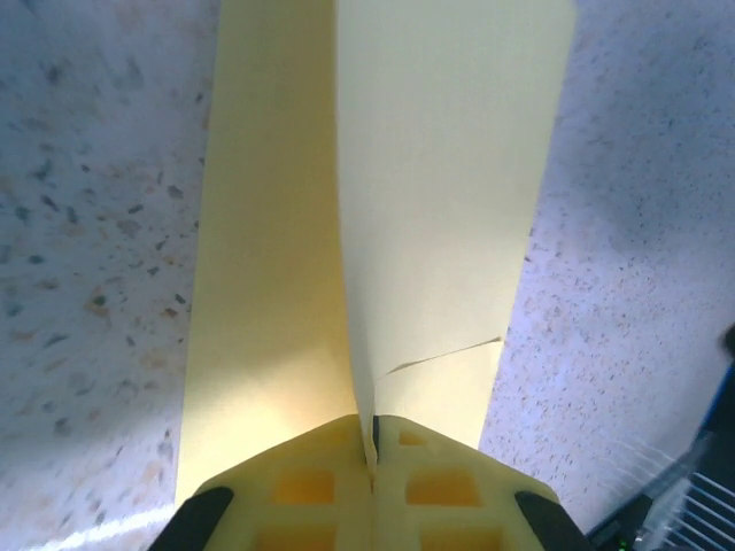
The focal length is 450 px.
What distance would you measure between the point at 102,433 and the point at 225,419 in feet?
0.083

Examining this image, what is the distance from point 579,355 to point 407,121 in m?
0.167

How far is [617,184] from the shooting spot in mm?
185

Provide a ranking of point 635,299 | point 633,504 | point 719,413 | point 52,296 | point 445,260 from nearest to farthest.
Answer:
point 52,296 < point 445,260 < point 635,299 < point 633,504 < point 719,413

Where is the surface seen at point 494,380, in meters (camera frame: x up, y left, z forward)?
(-0.042, -0.050, 0.176)

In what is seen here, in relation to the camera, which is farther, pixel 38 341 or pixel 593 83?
pixel 593 83

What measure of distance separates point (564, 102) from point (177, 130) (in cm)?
12.1

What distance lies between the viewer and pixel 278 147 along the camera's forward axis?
9.0 cm

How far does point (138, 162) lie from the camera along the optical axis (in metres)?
0.076

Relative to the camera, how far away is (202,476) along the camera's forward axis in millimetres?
106

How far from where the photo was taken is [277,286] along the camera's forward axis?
10.1 cm

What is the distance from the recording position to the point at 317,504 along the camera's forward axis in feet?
0.198

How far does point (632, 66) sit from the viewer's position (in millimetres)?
161

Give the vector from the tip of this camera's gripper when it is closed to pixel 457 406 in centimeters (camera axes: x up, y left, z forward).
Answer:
(-1.5, -3.2, 7.3)

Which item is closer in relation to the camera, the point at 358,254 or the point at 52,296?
the point at 52,296

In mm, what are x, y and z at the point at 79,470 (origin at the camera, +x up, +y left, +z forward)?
(-39, 57, 87)

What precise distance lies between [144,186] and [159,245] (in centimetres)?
1.1

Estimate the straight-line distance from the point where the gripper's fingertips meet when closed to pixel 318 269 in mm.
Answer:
40

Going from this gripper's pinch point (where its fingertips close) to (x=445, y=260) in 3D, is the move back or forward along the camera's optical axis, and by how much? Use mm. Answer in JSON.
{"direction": "forward", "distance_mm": 40}

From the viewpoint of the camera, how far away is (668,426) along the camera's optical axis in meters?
0.411

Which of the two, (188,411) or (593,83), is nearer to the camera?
(188,411)

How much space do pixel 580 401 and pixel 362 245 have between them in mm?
193

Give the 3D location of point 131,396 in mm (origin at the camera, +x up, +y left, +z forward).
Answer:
(-24, 47, 89)

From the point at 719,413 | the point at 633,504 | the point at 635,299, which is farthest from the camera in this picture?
the point at 719,413

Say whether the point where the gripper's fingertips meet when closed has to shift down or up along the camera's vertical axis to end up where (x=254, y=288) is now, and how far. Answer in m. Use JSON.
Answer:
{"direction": "up", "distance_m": 0.031}

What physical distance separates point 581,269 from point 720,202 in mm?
163

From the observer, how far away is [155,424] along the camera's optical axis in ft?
0.309
